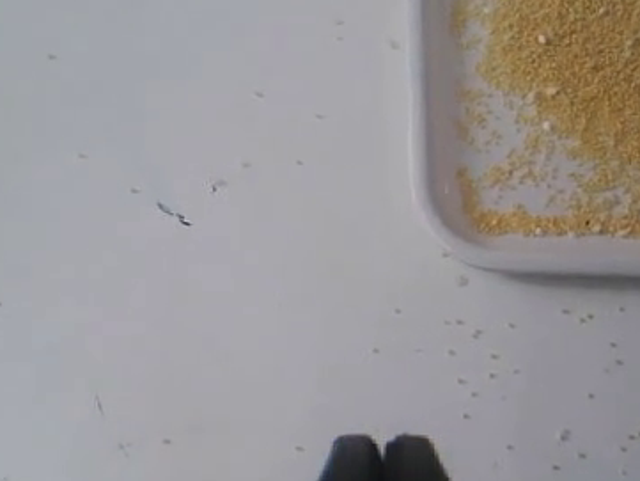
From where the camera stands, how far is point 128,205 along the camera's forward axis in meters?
0.31

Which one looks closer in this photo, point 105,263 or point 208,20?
point 105,263

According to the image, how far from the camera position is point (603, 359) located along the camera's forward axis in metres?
0.29

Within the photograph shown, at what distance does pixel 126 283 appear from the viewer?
300 millimetres

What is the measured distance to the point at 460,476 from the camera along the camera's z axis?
0.28 meters

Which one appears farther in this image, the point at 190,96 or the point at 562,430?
the point at 190,96

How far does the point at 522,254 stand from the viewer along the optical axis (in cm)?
29.6

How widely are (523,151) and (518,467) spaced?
0.12 metres

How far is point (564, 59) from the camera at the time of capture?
1.099 feet

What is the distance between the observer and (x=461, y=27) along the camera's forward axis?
1.121 ft

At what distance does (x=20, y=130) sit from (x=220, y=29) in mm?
83

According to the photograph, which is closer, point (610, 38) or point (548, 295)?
point (548, 295)

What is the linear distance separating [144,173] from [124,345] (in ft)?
0.21

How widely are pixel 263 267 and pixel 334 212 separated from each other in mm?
33

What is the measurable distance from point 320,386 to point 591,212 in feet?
0.39

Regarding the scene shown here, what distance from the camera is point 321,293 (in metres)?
0.30

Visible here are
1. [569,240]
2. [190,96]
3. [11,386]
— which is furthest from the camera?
[190,96]

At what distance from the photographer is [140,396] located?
0.28 metres

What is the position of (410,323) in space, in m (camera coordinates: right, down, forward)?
(0.031, 0.029, 0.297)

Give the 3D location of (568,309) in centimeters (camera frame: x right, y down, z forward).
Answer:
(8.7, 2.4, 30.1)

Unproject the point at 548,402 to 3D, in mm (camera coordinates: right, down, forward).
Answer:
(77, 54, 288)

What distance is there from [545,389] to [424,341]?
4.4cm

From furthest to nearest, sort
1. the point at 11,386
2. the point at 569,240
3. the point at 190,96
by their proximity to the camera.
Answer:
the point at 190,96 > the point at 569,240 > the point at 11,386
